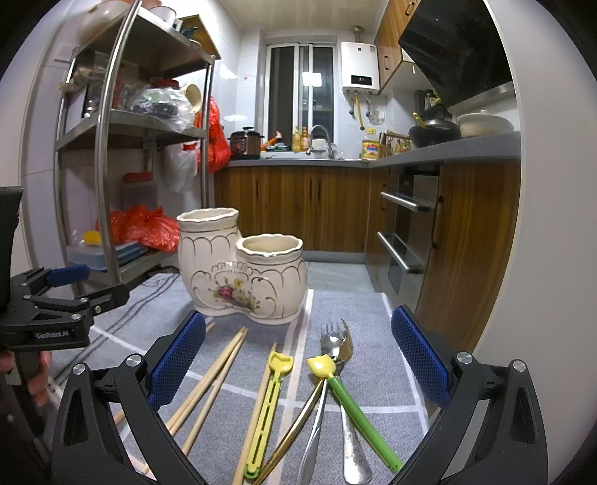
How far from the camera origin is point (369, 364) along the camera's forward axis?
0.208 meters

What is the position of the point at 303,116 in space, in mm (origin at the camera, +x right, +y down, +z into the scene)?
(47, -1351, 2108)

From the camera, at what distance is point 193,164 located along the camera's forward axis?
3.493ft

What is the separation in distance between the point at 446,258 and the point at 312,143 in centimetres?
179.9

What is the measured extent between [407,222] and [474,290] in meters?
0.497

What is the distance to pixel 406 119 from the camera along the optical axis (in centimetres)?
165.3

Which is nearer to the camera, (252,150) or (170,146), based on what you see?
(170,146)

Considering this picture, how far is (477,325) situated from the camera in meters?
0.336

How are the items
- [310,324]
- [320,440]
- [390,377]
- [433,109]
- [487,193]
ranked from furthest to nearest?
1. [433,109]
2. [487,193]
3. [310,324]
4. [390,377]
5. [320,440]

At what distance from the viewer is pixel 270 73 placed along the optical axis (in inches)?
77.87

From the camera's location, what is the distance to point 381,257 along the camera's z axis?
124.0cm

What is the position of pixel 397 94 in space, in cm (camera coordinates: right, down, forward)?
(87.2, -135.7, 158.4)

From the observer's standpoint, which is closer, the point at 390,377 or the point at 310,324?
the point at 390,377

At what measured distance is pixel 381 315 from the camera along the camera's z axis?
0.296 m

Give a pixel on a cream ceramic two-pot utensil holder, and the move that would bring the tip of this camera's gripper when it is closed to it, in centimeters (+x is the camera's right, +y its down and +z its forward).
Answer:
(239, 272), offset (-7.1, -0.6, 13.3)

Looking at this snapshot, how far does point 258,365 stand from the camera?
0.211 meters

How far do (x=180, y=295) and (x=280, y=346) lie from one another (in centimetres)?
19.4

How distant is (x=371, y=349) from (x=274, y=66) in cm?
272.5

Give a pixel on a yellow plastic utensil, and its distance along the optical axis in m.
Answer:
(269, 396), 0.166 m
